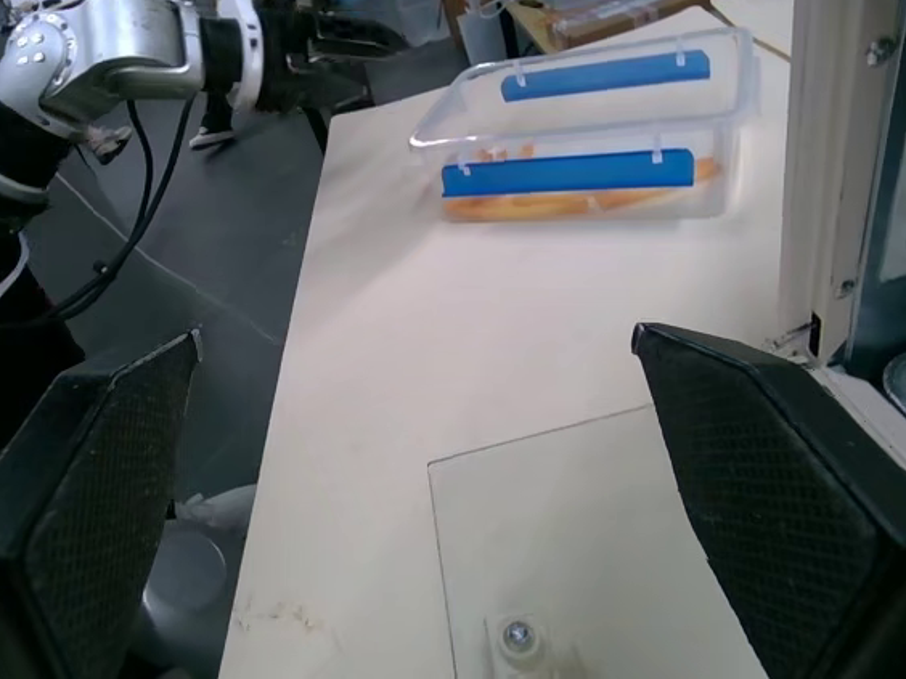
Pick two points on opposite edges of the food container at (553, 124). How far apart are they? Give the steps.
Real span ≈ 19.2 cm
Opposite edges: (418, 125), (739, 123)
Span in pixels = sqrt((739 - 418)^2 + (125 - 123)^2) = 321 px
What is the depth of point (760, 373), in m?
0.072
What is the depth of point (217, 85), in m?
0.396
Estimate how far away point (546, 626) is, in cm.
20.3
